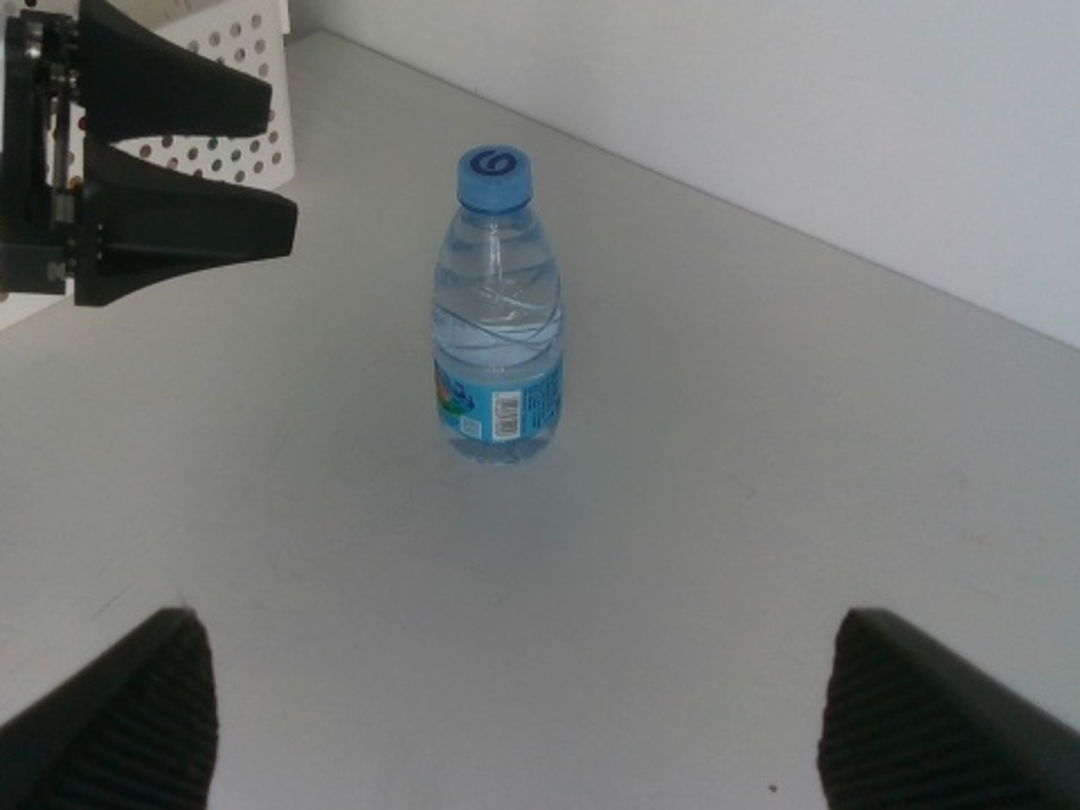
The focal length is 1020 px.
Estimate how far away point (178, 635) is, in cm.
10.5
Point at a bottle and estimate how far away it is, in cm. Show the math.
Pixel: (498, 313)
Edges: (435, 304), (561, 304)
Apparent span = 561 - 435 = 126 px
Physical span ≈ 5.7 cm
Distance from the camera = focal length × physical span / apparent span = 1020 × 5.7 / 126 = 46.1 cm
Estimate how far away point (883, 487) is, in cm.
51.7
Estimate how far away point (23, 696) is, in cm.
44.4
